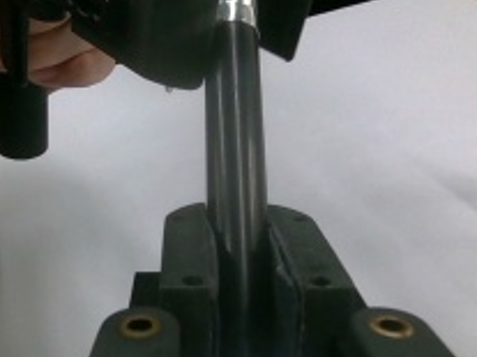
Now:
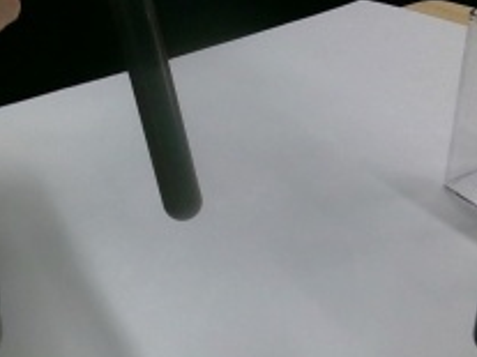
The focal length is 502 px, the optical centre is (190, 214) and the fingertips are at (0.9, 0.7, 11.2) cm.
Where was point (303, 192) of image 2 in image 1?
[352, 188]
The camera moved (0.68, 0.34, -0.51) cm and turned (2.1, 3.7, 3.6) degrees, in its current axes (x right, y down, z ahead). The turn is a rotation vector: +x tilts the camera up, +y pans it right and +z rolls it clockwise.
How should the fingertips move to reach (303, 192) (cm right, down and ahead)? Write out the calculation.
Match in image 1: (352, 188)
Lens distortion: small, but the parallax is too slight for a reliable depth
Depth by eye ≈ 31.0 cm
Right of the camera = (x - centre x) × depth / focal length = (303 - 190) × 31.0 / 502 = 7.0 cm
Down from the camera = (y - centre y) × depth / focal length = (192 - 214) × 31.0 / 502 = -1.4 cm
From the fingertips = (right, down, depth) - fingertips = (7.0, -1.4, 31.0) - (0.9, 0.7, 11.2) = (6.1, -2.1, 19.8) cm
Between the fingers? no
